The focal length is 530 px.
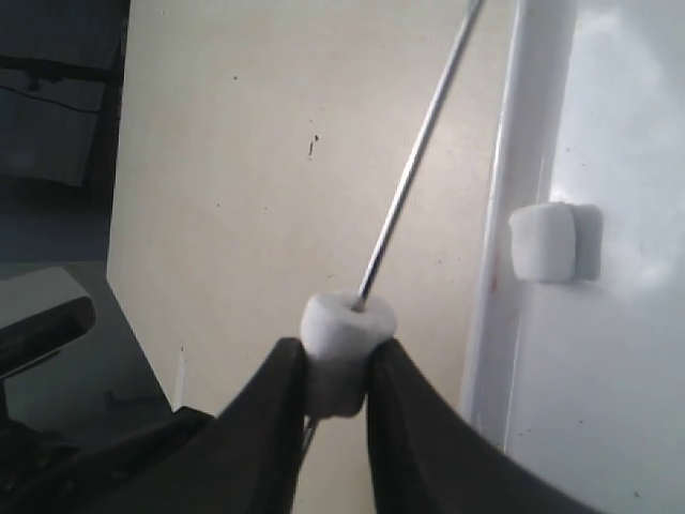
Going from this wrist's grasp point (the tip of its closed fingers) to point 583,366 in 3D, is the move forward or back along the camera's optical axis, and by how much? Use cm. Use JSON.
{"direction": "forward", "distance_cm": 5.3}

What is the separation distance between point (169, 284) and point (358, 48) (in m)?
0.37

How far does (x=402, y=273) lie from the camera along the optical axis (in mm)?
252

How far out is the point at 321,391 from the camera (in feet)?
0.36

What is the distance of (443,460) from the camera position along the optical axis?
71 millimetres

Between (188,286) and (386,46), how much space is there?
13.15 inches

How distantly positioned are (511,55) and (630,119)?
49mm

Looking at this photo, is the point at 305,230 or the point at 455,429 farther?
the point at 305,230

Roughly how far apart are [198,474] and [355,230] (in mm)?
222

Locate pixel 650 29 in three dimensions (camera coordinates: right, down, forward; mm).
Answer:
(92, -61, 158)

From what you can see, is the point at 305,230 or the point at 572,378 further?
the point at 305,230

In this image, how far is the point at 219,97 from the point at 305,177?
17.6 centimetres

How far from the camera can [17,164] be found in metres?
1.73

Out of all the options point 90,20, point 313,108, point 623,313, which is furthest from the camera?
point 90,20

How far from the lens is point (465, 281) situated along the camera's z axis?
218mm

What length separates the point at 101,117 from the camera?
162.5 centimetres

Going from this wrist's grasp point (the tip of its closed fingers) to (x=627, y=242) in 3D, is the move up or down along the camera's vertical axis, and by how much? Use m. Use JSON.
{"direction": "up", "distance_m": 0.030}

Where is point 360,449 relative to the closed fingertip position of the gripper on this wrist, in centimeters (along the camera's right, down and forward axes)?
(1.1, 8.0, 15.7)

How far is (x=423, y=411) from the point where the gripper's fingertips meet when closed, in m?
0.04

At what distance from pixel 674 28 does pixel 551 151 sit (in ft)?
0.16

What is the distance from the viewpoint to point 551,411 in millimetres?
182

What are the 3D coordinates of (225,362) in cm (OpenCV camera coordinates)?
(-9.4, 10.4, 43.3)

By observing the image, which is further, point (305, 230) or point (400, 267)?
point (305, 230)

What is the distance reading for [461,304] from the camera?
22.0 centimetres

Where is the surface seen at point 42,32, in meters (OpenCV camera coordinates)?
(-0.881, -0.597, 1.572)

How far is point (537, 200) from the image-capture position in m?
0.19

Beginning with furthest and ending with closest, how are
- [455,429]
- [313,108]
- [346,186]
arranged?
[313,108] → [346,186] → [455,429]
